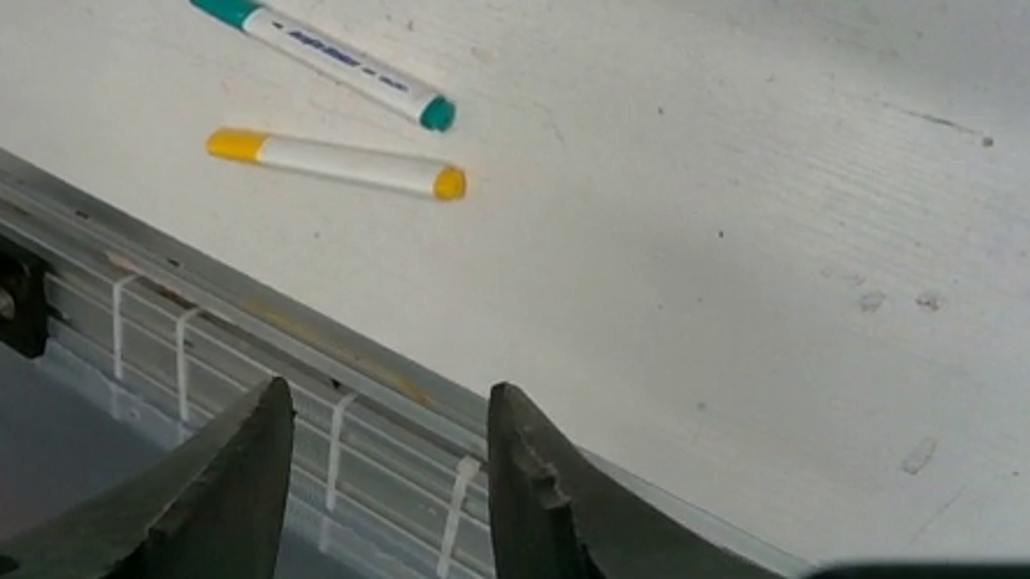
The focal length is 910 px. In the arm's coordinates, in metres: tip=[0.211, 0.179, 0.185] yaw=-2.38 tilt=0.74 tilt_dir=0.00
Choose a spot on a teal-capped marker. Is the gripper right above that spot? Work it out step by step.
Teal-capped marker: at (335, 59)
Going straight down, the gripper lands at: (717, 170)
Error right in the image ≈ -0.142 m
Error up in the image ≈ 0.022 m
Image right, in the arm's axes = (cos(yaw), sin(yaw)) = (cos(-2.38), sin(-2.38)) = (-0.724, -0.690)
Image up, in the arm's axes = (-sin(yaw), cos(yaw)) = (0.690, -0.724)
Move = error right × image right + error up × image up = -0.142 × (-0.724, -0.690) + 0.022 × (0.690, -0.724) = (0.118, 0.082) m
New position = tip + move = (0.211, 0.179) + (0.118, 0.082) = (0.329, 0.261) m
Distance to move = √(0.118² + 0.082²) = 0.144 m
Lined up (within 0.02 m)? 0.144 ≥ 0.02, so no
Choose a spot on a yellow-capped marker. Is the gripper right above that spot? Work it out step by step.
Yellow-capped marker: at (433, 180)
Going straight down, the gripper lands at: (717, 170)
Error right in the image ≈ -0.099 m
Error up in the image ≈ -0.016 m
Image right, in the arm's axes = (cos(yaw), sin(yaw)) = (cos(-2.38), sin(-2.38)) = (-0.724, -0.690)
Image up, in the arm's axes = (-sin(yaw), cos(yaw)) = (0.690, -0.724)
Move = error right × image right + error up × image up = -0.099 × (-0.724, -0.690) + (-0.016) × (0.690, -0.724) = (0.061, 0.080) m
New position = tip + move = (0.211, 0.179) + (0.061, 0.080) = (0.272, 0.259) m
Distance to move = √(0.061² + 0.080²) = 0.101 m
Lined up (within 0.02 m)? 0.101 ≥ 0.02, so no
